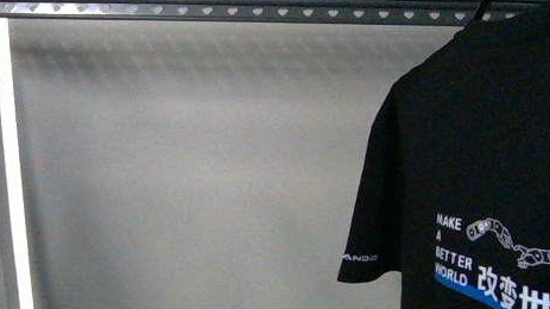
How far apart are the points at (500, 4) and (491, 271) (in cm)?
28.9
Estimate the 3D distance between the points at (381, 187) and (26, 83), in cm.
98.8
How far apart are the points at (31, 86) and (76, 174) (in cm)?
27.1
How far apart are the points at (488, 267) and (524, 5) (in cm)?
27.6
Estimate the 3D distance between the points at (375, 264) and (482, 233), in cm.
23.6
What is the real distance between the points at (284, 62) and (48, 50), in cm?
66.3
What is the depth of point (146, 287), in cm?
125.5
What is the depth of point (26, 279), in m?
1.481
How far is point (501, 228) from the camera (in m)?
0.457
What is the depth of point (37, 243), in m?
1.358
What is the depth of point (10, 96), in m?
1.365
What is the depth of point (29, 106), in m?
1.261
